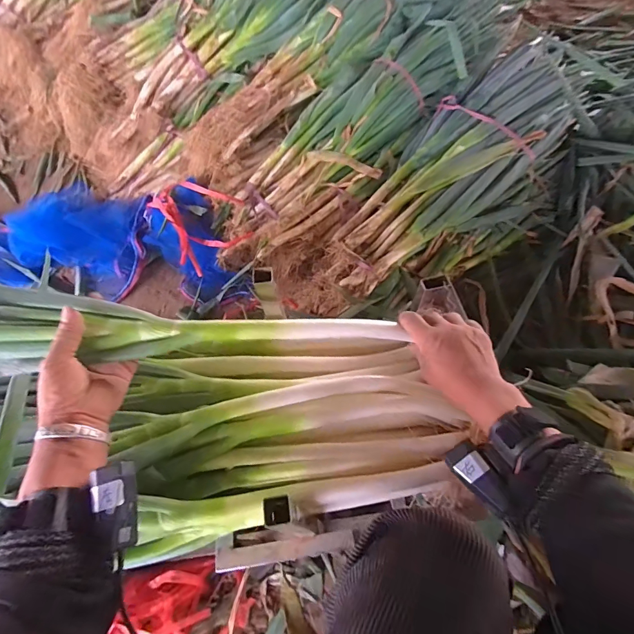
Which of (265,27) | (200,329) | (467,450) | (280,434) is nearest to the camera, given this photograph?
(467,450)

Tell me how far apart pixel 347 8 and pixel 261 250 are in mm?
734

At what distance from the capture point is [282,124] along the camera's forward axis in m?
1.065

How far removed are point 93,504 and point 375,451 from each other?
0.335 meters

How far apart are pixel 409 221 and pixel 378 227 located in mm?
71

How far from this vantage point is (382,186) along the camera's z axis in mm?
928

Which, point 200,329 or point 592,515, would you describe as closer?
point 592,515

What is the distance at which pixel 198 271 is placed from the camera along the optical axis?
1003 mm

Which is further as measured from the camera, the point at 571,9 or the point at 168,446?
the point at 571,9

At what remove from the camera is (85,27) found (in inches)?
51.70

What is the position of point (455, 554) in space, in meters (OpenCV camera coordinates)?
(0.124, 0.212, 0.340)

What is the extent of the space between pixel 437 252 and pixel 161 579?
33.57 inches

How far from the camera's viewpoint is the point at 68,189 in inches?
48.45

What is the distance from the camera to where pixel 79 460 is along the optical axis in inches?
14.15

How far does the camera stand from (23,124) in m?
1.419

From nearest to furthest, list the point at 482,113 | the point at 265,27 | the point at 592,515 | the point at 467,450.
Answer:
the point at 592,515 → the point at 467,450 → the point at 482,113 → the point at 265,27

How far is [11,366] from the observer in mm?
417

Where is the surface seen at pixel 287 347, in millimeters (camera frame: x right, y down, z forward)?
(-48, 50, 625)

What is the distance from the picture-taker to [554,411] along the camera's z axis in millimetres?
759

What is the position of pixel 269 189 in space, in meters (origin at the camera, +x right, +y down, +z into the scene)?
(-0.121, -0.329, 0.980)

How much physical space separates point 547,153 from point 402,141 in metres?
0.363

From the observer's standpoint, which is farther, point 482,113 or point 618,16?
point 618,16

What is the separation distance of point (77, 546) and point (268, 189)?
0.848m
